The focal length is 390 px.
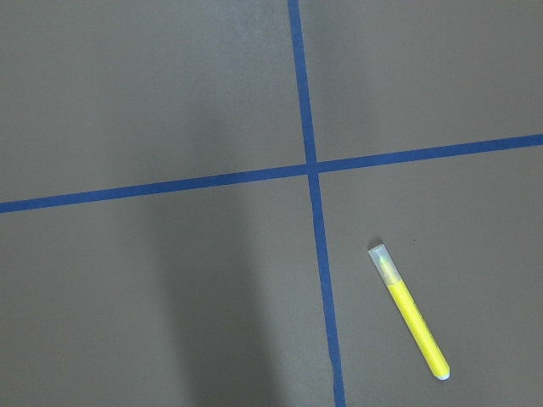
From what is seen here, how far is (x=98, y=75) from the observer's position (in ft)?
1.25

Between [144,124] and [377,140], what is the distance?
223 mm

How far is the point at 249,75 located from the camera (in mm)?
373

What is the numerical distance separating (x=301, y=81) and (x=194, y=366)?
0.962ft

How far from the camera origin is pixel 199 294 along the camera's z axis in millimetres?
380

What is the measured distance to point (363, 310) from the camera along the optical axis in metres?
0.37

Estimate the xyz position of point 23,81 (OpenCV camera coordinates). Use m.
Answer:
(-0.246, -0.119, 0.386)

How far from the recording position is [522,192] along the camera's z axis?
0.36 meters

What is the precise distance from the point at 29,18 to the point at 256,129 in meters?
0.25

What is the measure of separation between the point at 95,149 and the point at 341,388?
1.087 feet

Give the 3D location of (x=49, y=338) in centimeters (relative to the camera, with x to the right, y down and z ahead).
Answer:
(-22.1, 13.6, 38.8)

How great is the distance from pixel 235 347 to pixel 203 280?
0.236ft

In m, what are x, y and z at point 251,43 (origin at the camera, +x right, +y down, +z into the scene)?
(-0.019, -0.151, 0.373)

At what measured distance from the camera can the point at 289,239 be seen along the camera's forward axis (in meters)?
0.37

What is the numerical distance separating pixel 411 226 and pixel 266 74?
0.20 metres

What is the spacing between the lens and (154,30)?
378 millimetres

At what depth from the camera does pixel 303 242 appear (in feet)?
1.22

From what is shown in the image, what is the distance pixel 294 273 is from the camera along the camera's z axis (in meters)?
0.37
